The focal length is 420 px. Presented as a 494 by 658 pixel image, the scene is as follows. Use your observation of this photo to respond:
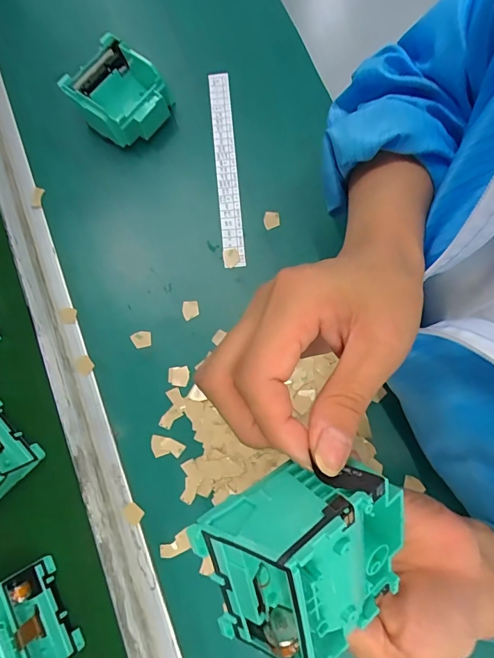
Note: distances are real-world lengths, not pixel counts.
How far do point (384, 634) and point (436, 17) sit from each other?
14.03 inches

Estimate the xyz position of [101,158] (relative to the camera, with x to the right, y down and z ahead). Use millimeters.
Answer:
(-140, -164, 406)

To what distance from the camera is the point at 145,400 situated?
13.96 inches

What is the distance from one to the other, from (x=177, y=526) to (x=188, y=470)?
0.043 m

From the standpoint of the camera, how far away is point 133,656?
313 millimetres

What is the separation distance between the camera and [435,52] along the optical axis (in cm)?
26.8

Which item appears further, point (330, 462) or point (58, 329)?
point (58, 329)

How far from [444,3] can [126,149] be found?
0.924 feet

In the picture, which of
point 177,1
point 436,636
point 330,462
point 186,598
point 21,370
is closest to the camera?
point 330,462

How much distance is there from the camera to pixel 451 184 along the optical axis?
22.9 centimetres

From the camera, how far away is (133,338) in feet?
1.211

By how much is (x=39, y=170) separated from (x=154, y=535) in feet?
1.137

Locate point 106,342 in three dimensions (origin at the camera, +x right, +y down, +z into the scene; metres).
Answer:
(-0.123, 0.012, 0.369)

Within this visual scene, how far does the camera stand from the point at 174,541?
12.94 inches

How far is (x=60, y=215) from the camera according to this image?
39.5 centimetres

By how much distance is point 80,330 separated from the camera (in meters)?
0.372

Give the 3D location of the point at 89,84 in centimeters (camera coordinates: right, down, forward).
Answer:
(-14.4, -22.3, 38.4)

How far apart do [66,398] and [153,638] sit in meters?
0.196

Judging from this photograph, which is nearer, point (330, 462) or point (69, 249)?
point (330, 462)

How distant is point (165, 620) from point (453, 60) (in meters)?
0.431

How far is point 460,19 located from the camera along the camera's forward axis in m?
0.253

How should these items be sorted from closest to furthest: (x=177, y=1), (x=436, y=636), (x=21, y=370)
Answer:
(x=436, y=636), (x=177, y=1), (x=21, y=370)

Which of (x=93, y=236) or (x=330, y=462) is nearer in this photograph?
(x=330, y=462)
